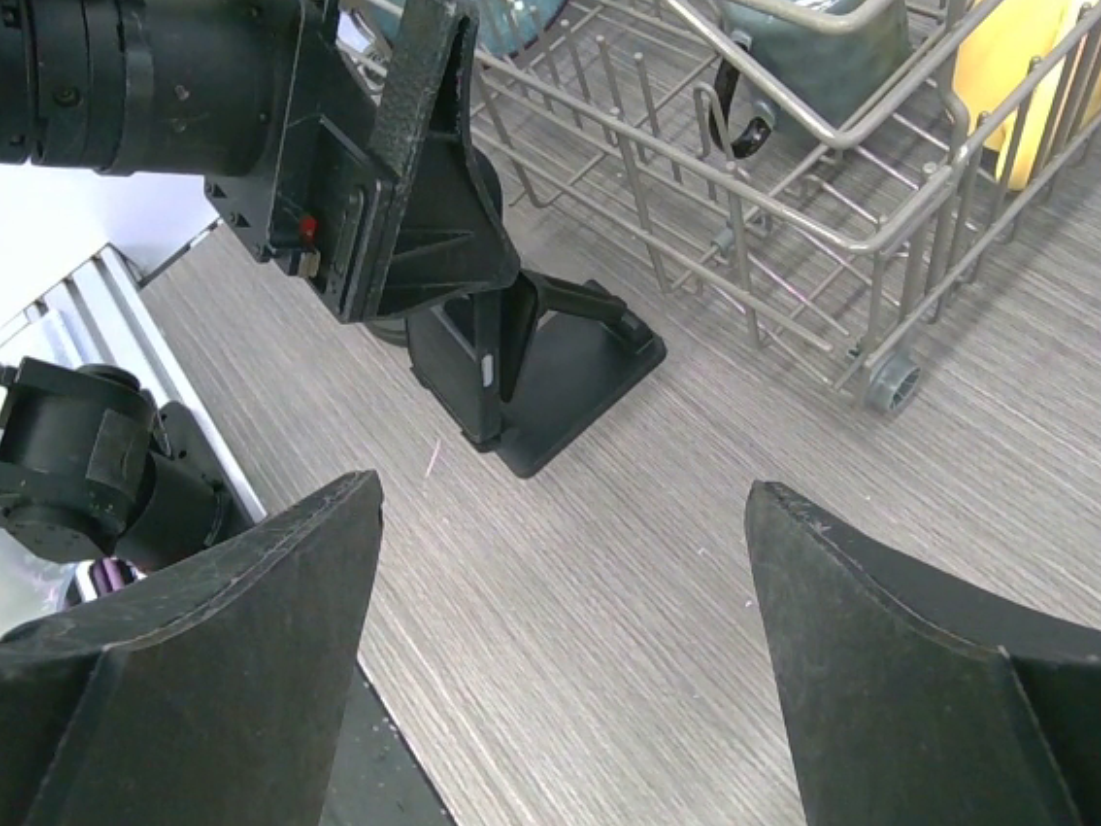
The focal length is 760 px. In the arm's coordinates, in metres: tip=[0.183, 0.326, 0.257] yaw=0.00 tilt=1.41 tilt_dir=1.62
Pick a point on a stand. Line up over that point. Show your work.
Stand: at (567, 383)
Where the gripper would land: (722, 702)
Gap right in the image ≈ -0.070 m
Gap up in the image ≈ 0.175 m
Image right, in the arm's axes = (cos(yaw), sin(yaw)) = (cos(0.00), sin(0.00)) = (1.000, 0.000)
Image up, in the arm's axes = (-sin(yaw), cos(yaw)) = (0.000, 1.000)
Move = gap right × image right + gap up × image up = -0.070 × (1.000, 0.000) + 0.175 × (0.000, 1.000) = (-0.070, 0.175) m
Goal = tip + move = (0.183, 0.326) + (-0.070, 0.175) = (0.113, 0.501) m
Length of the move = √((-0.070)² + 0.175²) = 0.188 m
Lined up to begin with (within 0.02 m)? 0.188 ≥ 0.02, so no
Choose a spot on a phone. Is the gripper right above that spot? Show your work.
Phone: at (470, 364)
Where the gripper would land: (722, 702)
Gap right in the image ≈ -0.090 m
Gap up in the image ≈ 0.137 m
Image right, in the arm's axes = (cos(yaw), sin(yaw)) = (cos(0.00), sin(0.00)) = (1.000, 0.000)
Image up, in the arm's axes = (-sin(yaw), cos(yaw)) = (0.000, 1.000)
Move = gap right × image right + gap up × image up = -0.090 × (1.000, 0.000) + 0.137 × (0.000, 1.000) = (-0.090, 0.137) m
Goal = tip + move = (0.183, 0.326) + (-0.090, 0.137) = (0.093, 0.463) m
Length of the move = √((-0.090)² + 0.137²) = 0.164 m
Lined up (within 0.02 m)? 0.164 ≥ 0.02, so no
